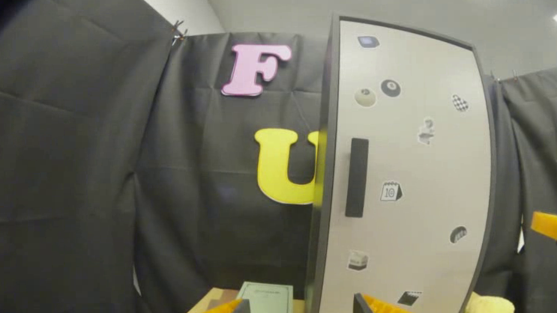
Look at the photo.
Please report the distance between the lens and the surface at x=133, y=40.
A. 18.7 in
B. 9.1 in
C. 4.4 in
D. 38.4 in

D. 38.4 in

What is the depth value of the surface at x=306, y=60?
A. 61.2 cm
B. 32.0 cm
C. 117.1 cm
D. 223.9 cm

C. 117.1 cm

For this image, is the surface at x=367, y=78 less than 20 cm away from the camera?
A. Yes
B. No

B. No

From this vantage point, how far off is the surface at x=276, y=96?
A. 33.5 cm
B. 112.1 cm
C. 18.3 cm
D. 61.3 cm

B. 112.1 cm

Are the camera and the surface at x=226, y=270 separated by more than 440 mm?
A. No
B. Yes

B. Yes

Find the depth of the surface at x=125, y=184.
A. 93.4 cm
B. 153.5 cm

A. 93.4 cm

